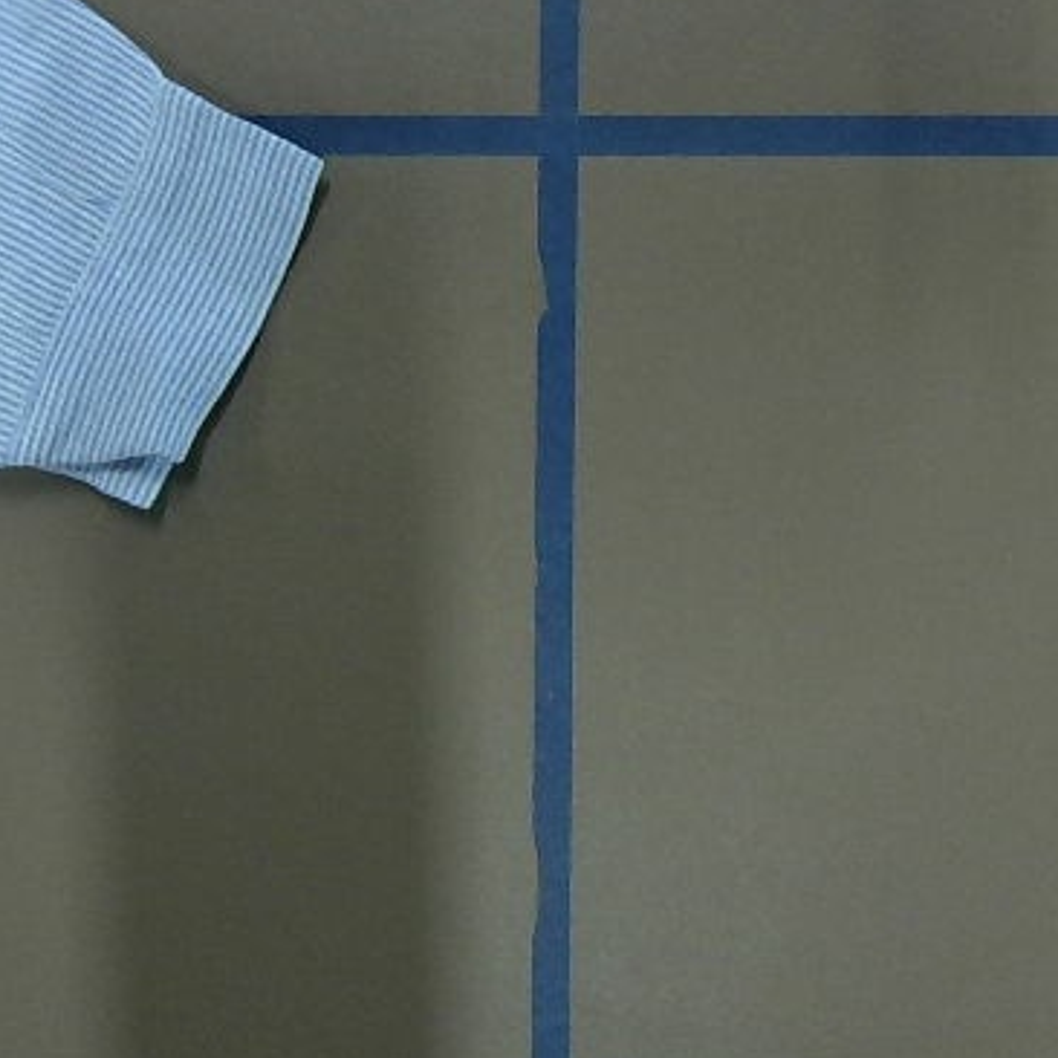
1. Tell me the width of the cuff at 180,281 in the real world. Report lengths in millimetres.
43 millimetres
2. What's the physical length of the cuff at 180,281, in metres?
0.098 metres
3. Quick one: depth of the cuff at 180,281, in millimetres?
336 millimetres
